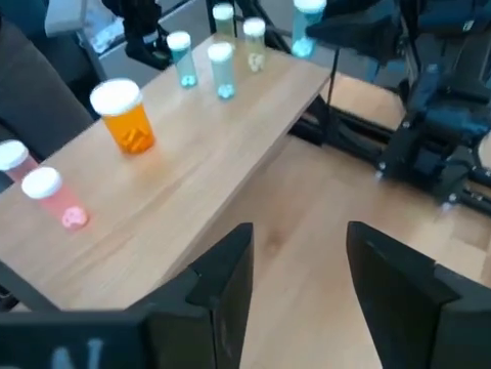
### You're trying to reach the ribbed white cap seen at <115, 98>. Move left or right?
Left

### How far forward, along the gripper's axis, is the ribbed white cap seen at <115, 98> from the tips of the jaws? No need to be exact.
About 9 inches

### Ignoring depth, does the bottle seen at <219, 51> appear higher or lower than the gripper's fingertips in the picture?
Higher

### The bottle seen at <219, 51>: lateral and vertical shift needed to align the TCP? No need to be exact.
Left: 3 inches and up: 2 inches

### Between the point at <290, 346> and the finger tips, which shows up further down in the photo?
The point at <290, 346>

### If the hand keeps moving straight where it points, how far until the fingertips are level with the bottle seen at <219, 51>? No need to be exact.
About 12 inches

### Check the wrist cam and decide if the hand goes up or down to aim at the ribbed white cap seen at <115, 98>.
Up

